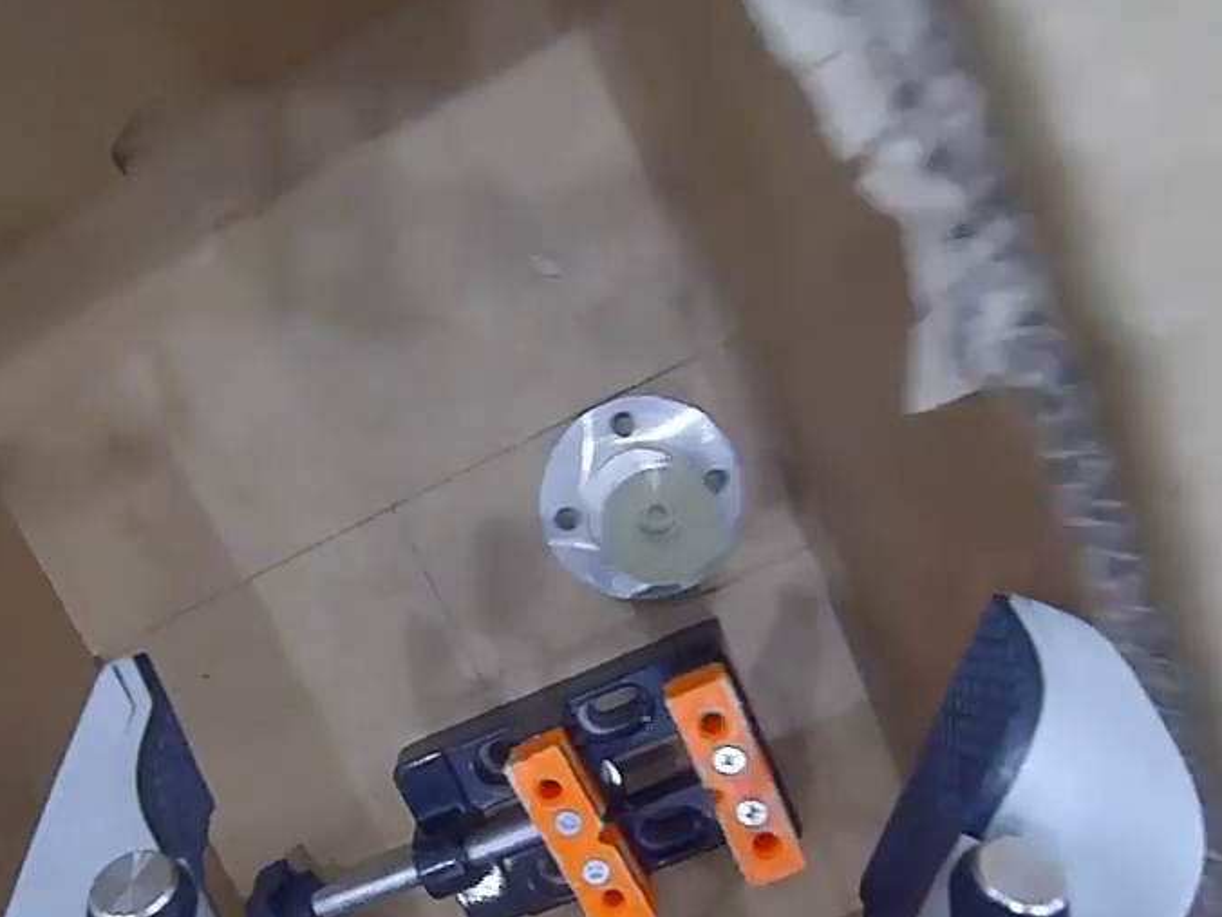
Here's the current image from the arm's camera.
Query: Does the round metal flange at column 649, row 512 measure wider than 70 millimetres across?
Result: nope
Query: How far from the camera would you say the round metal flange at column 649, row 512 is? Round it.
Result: The camera is 0.24 metres from the round metal flange at column 649, row 512.
